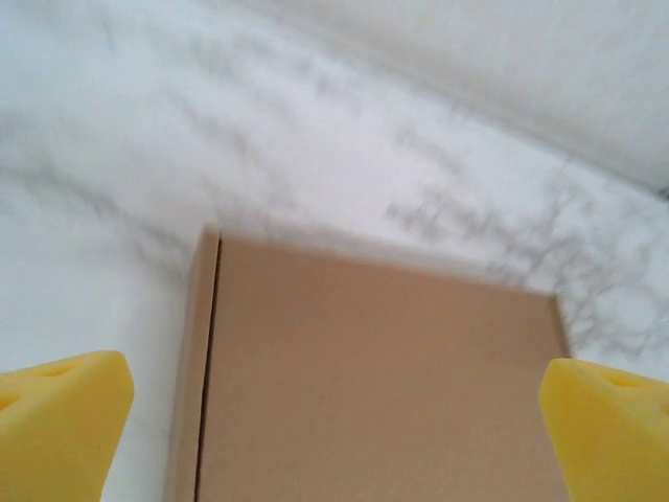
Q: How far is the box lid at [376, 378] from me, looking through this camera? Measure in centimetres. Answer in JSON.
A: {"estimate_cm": 23.8}
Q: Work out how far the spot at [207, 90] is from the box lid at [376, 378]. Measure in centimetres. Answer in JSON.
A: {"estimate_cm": 24.8}
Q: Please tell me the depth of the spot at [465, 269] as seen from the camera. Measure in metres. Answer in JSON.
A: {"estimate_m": 0.374}
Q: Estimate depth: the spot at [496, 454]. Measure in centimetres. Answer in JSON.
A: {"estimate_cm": 25.2}
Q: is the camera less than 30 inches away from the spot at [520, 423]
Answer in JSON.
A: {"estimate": true}
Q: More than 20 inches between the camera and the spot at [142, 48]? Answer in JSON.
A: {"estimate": false}
